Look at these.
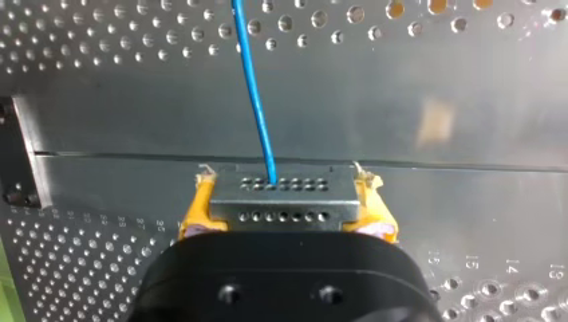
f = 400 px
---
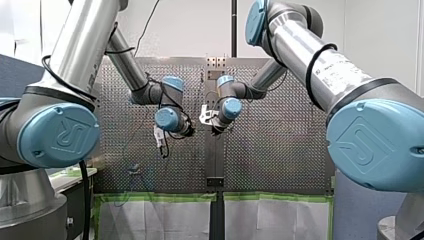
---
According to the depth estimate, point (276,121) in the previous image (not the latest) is 9.8 inches from the camera.
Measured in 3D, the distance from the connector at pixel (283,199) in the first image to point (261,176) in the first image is 0.6 inches.
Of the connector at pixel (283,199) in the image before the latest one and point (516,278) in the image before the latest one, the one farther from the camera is point (516,278) in the image before the latest one.
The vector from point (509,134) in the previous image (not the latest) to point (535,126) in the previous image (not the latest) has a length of 0.4 inches.
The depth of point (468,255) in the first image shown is 8.8 inches.
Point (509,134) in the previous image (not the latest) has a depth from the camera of 7.8 inches.
